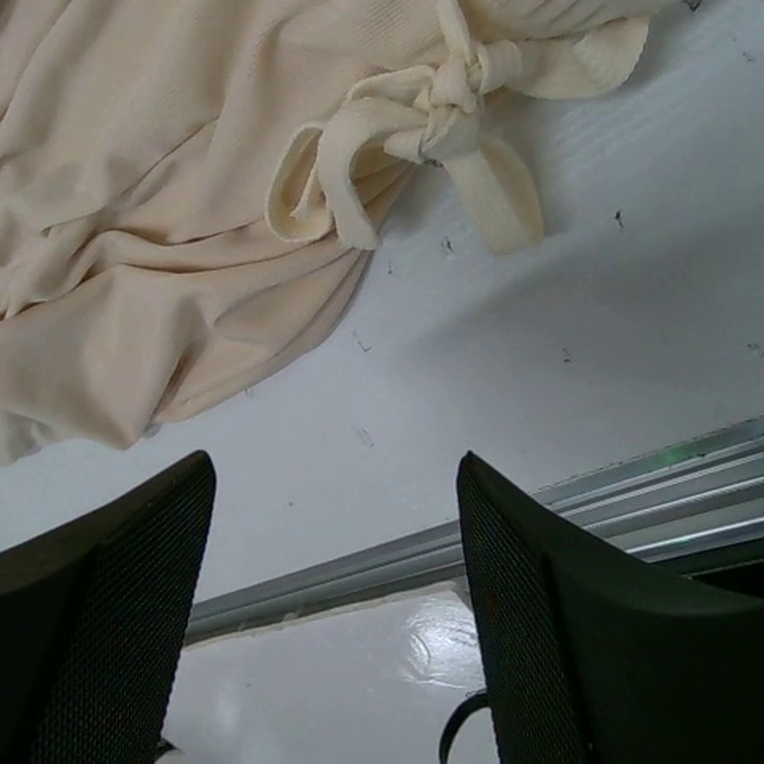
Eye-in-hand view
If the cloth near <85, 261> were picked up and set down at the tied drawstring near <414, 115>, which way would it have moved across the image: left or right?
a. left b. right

b

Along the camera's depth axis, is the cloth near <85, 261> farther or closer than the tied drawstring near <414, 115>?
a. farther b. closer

a

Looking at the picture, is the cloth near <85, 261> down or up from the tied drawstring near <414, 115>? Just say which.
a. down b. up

a

